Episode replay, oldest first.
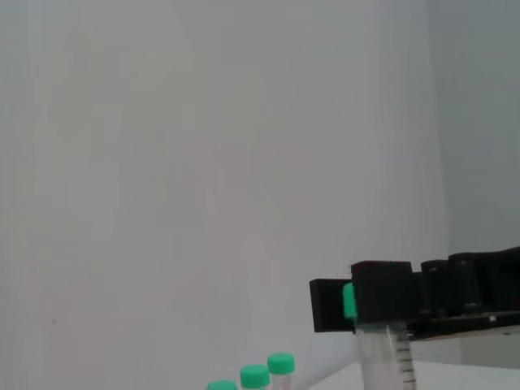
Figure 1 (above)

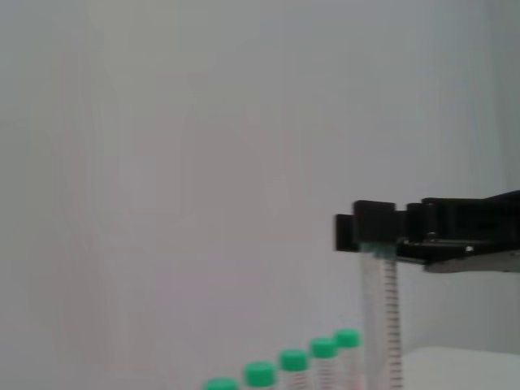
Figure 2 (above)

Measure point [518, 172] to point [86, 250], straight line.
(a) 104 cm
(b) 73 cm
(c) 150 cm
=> b
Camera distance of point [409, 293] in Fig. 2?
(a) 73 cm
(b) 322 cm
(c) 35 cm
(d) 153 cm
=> a
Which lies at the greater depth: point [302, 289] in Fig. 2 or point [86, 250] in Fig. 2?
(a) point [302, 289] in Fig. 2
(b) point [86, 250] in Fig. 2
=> a
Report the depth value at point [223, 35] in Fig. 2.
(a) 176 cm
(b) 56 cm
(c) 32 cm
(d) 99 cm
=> b
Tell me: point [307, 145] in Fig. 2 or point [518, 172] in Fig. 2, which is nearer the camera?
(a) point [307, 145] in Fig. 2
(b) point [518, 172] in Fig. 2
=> a
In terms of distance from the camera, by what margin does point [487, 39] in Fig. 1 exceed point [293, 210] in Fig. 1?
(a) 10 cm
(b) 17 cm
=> b
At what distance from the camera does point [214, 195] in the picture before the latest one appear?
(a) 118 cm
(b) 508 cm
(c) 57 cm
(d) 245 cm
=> c
